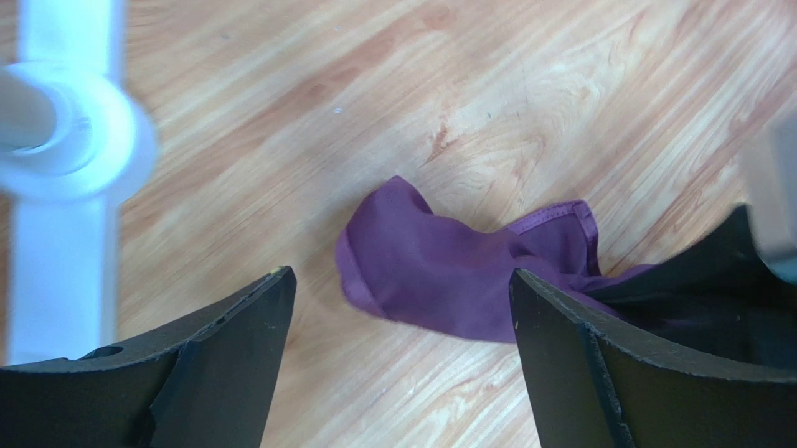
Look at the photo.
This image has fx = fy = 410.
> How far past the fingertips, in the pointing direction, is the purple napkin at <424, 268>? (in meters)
Roughly 0.027 meters ahead of the tips.
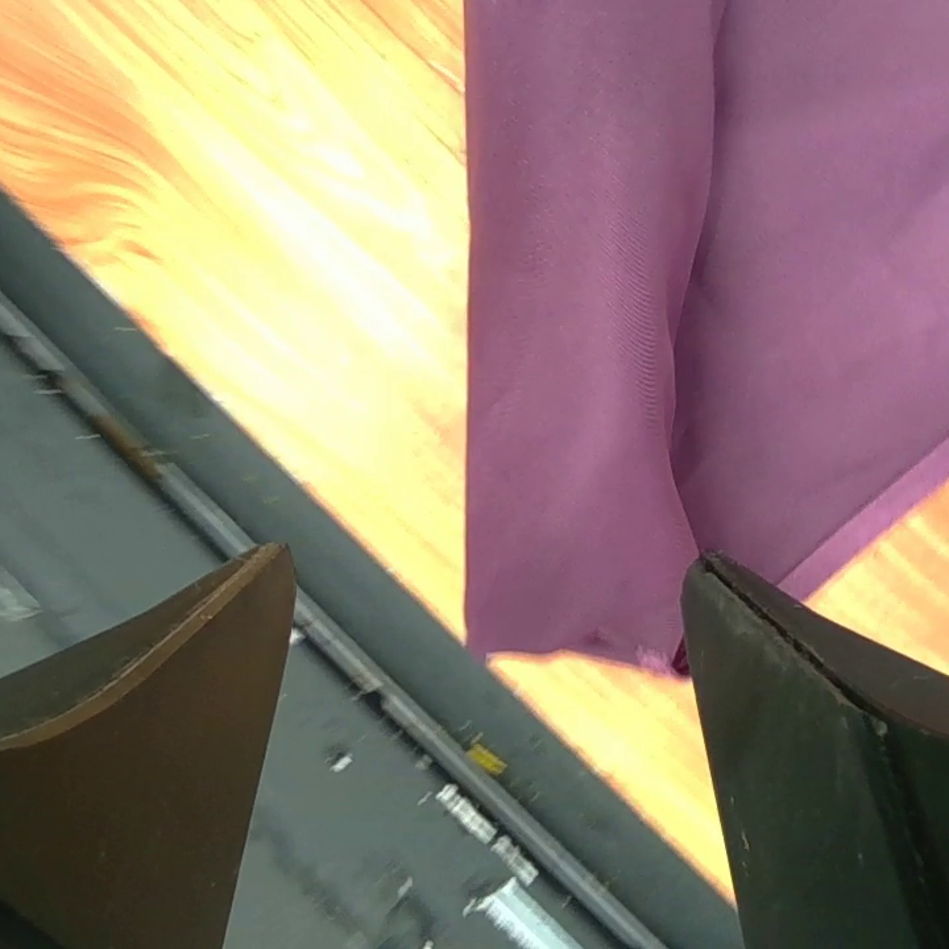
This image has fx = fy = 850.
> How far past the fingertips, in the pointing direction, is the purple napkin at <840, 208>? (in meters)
Roughly 0.111 meters ahead of the tips.
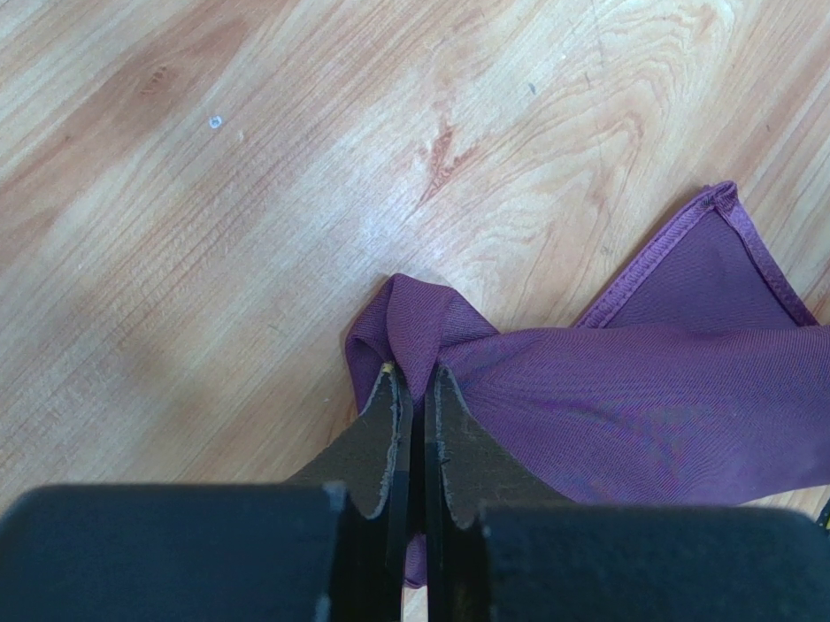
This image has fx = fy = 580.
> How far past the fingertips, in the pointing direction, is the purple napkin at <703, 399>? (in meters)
Roughly 0.005 meters ahead of the tips.
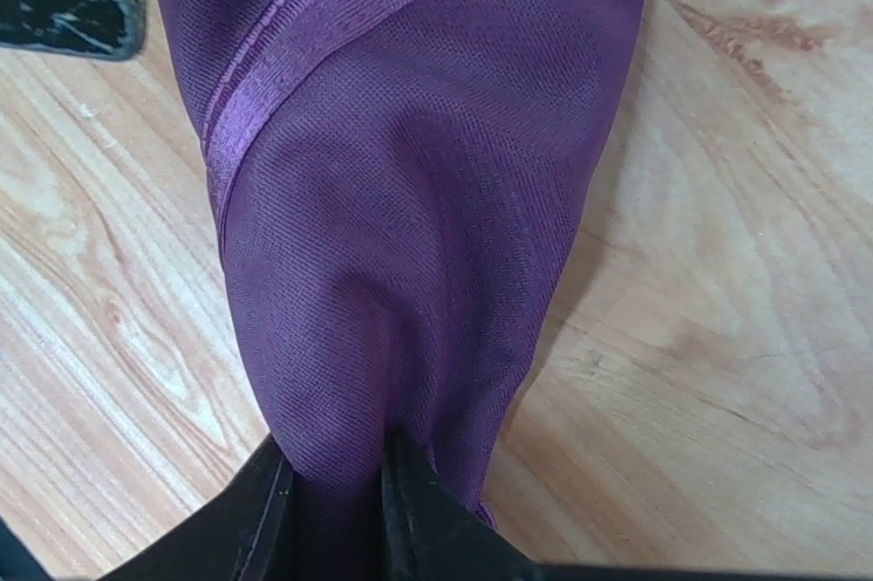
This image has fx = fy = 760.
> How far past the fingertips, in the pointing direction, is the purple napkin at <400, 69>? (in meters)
Roughly 0.026 meters ahead of the tips.
